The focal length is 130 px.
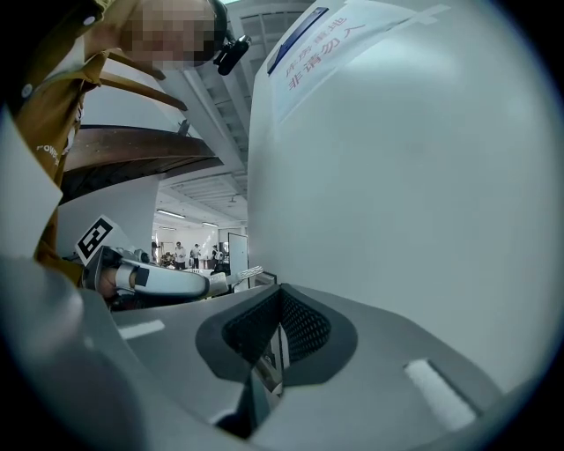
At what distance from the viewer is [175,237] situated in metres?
3.774

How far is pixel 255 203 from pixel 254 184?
0.169 ft

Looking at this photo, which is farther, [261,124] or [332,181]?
[261,124]

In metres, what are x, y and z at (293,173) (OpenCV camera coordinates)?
(0.016, -0.072, 0.192)

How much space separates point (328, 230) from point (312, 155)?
0.099 metres

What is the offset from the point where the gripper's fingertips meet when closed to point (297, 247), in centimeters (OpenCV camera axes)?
(2.7, -1.9, 7.1)

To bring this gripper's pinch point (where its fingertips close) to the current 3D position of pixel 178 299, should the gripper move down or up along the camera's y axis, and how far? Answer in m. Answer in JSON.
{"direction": "down", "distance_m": 0.025}

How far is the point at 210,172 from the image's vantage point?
6.333 ft

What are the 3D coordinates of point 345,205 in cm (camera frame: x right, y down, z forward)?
(6.1, -1.6, 12.3)

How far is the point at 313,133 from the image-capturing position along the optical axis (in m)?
0.159

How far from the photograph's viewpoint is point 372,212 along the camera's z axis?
10.0 cm

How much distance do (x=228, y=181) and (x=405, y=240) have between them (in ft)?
9.052

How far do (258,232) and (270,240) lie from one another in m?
0.054

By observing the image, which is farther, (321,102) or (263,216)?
(263,216)

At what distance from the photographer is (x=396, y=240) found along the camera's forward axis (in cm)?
8.3

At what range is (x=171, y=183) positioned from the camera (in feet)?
6.757

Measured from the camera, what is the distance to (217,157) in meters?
1.754

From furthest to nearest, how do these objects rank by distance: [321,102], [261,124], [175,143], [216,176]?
[216,176]
[175,143]
[261,124]
[321,102]

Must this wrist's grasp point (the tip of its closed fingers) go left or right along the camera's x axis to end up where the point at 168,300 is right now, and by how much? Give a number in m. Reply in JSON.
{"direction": "left", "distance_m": 0.112}

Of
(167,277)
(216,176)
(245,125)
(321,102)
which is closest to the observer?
(167,277)

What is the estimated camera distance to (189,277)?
0.117 meters

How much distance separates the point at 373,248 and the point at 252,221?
25.9 centimetres

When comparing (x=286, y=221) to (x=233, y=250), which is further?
(x=233, y=250)

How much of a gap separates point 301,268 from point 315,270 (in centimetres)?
2.4

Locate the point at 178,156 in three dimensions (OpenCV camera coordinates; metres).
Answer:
(-0.889, -0.565, 0.900)

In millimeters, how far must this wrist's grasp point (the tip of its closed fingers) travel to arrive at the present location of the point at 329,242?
71

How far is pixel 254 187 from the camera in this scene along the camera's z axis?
0.316 m
